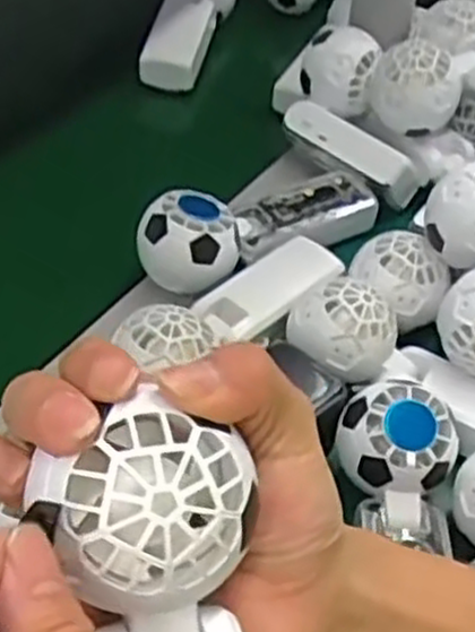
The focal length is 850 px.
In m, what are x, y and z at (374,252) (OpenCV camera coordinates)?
(0.085, -0.038, 0.533)

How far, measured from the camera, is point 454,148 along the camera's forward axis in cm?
63.8

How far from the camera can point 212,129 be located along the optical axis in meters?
0.777

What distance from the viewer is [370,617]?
271mm

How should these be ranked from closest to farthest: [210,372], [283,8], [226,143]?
[210,372]
[226,143]
[283,8]

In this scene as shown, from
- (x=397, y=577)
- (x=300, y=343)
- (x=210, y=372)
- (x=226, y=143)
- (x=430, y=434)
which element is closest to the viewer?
(x=210, y=372)

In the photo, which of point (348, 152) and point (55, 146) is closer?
point (348, 152)

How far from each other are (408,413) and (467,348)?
0.200ft

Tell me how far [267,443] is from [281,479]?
1.2cm

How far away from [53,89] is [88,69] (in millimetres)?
67

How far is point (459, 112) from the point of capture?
66.2cm

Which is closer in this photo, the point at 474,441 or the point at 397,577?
the point at 397,577

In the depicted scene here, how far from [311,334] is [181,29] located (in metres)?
0.391

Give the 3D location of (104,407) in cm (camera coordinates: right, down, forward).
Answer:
(-3.5, 2.5, 22.6)

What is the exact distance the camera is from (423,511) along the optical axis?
430 mm

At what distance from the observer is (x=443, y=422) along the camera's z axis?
1.424 ft

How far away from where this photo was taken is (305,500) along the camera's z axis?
24.9 centimetres

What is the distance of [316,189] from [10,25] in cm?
48.0

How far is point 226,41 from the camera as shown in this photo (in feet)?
2.749

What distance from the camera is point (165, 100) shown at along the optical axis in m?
0.777

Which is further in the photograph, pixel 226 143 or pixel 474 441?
pixel 226 143

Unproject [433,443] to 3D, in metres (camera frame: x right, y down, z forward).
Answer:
(0.100, 0.066, 0.428)

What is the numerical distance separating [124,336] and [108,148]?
388 mm
